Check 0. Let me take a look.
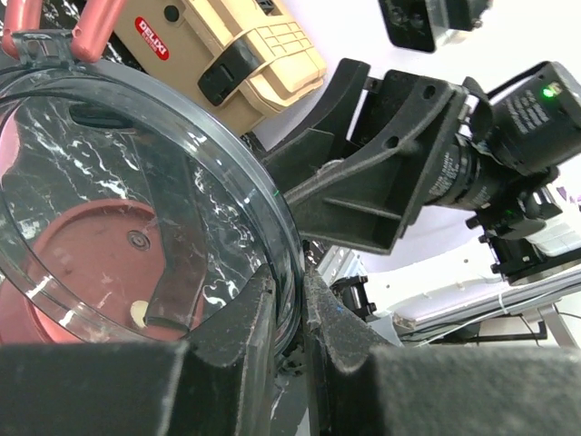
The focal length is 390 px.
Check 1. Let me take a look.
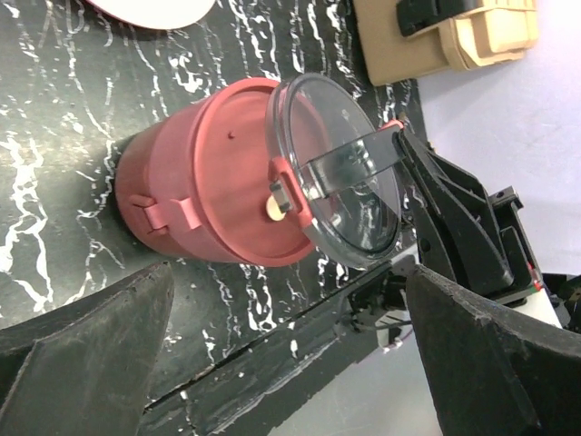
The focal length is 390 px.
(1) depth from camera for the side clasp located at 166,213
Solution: Maybe 296 mm.
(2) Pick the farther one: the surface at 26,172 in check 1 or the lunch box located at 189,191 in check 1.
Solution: Probably the surface at 26,172 in check 1.
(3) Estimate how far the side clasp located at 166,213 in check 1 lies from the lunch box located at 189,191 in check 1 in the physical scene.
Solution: Around 44 mm.
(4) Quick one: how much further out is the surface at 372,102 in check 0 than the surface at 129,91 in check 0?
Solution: Roughly 143 mm.
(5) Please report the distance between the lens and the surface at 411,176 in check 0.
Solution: I'd say 220 mm.
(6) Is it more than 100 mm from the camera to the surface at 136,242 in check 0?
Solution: Yes
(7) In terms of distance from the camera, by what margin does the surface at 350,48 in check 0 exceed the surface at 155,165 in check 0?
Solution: Close to 621 mm.
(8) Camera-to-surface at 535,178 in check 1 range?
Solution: Around 728 mm.
